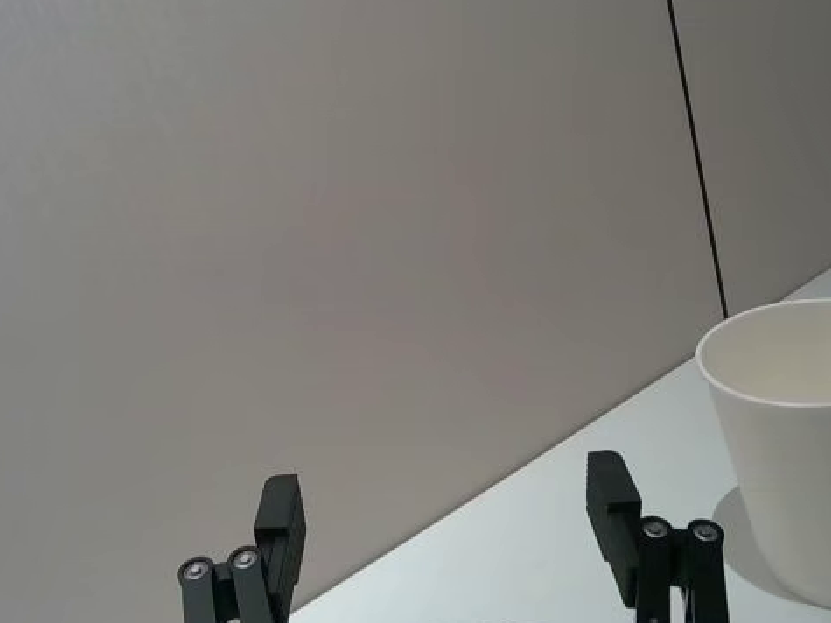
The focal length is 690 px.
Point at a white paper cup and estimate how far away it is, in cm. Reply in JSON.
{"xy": [821, 382], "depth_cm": 31.0}
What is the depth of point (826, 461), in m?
0.254
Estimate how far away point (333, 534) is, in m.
0.394
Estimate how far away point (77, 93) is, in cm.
30.8
